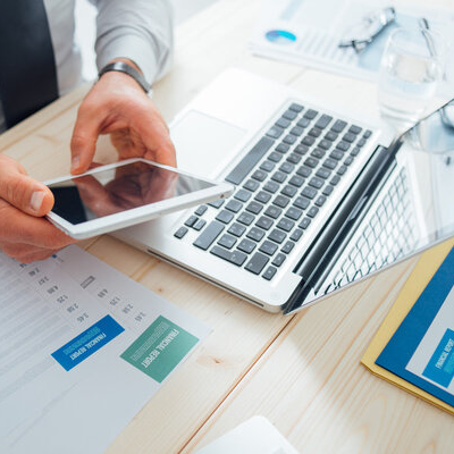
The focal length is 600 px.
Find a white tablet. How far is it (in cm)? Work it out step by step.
Pixel: (125, 195)
Opposite edges: (50, 211), (229, 184)
Size in the image = sqrt((229 - 50)^2 + (211 - 184)^2) = 181 px
Real size: about 18.8 cm
Depth = focal length * real size / size in the image = 600 * 18.8 / 181 = 62.3 cm
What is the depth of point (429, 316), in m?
0.62
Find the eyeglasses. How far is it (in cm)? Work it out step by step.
Pixel: (368, 30)
Opposite edges: (339, 47), (394, 10)
Size in the image = sqrt((394 - 339)^2 + (47 - 10)^2) = 66 px
Real size: about 10.6 cm
Depth = focal length * real size / size in the image = 600 * 10.6 / 66 = 96.4 cm
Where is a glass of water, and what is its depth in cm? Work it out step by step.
Pixel: (410, 75)
Opposite edges: (397, 129), (420, 27)
Size in the image = sqrt((420 - 397)^2 + (129 - 27)^2) = 105 px
Real size: about 14.6 cm
Depth = focal length * real size / size in the image = 600 * 14.6 / 105 = 83.4 cm
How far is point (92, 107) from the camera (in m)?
0.73
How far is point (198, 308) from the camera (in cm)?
63.6
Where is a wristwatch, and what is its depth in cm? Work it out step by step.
Pixel: (127, 72)
Opposite edges: (106, 65), (150, 84)
Size in the image = sqrt((150 - 106)^2 + (84 - 65)^2) = 48 px
Real size: about 6.5 cm
Depth = focal length * real size / size in the image = 600 * 6.5 / 48 = 81.2 cm
